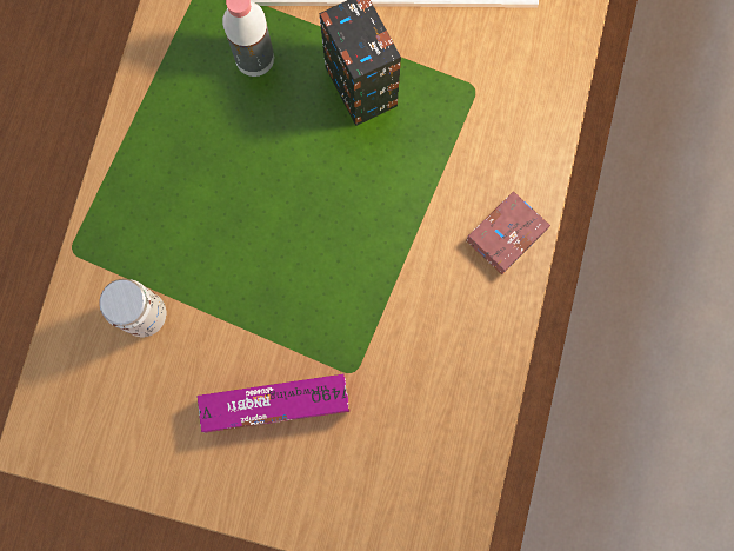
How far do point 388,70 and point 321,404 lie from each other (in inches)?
16.94

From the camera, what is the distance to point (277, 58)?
125.1cm

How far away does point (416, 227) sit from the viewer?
1201 mm

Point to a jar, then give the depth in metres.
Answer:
(132, 307), 1.070 metres

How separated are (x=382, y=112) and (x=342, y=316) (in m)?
0.292

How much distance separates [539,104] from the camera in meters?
1.235

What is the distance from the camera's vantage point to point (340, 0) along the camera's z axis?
1.252m

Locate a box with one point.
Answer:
(507, 232)

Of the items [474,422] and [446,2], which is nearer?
[474,422]

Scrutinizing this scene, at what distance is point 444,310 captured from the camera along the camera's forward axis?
118.0cm

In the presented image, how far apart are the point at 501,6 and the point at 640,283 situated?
0.468 m

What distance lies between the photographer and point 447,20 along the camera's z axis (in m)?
1.261

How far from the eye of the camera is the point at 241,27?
3.671ft

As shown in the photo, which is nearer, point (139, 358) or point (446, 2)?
point (139, 358)

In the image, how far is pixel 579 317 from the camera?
1775mm

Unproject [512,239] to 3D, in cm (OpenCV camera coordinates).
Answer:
(19.1, -4.7, 116.8)

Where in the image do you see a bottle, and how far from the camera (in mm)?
(247, 34), 1129 mm

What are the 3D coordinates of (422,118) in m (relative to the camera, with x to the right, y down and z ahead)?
(0.078, -0.219, 1.232)

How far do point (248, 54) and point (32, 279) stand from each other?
97.1cm
